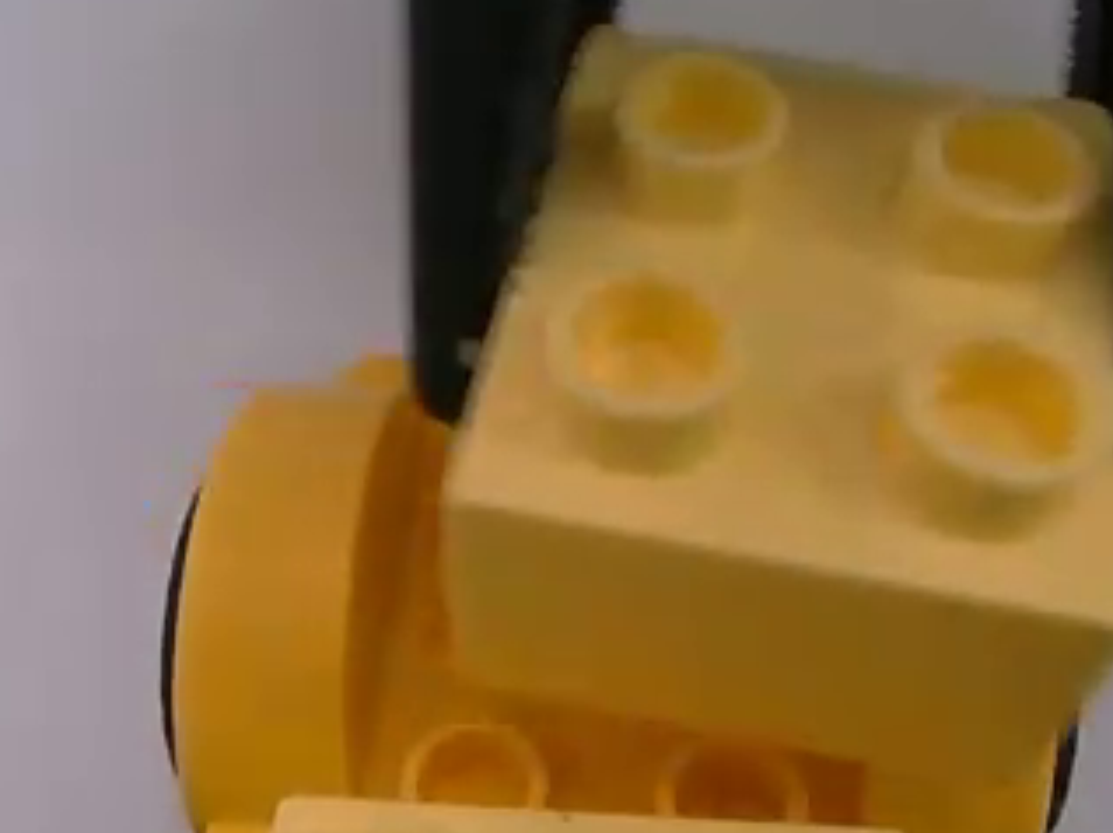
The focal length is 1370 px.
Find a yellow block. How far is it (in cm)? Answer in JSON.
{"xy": [796, 488], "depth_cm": 6.5}
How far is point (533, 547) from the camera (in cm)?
6.6
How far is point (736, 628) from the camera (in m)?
0.07
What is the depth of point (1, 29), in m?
0.17
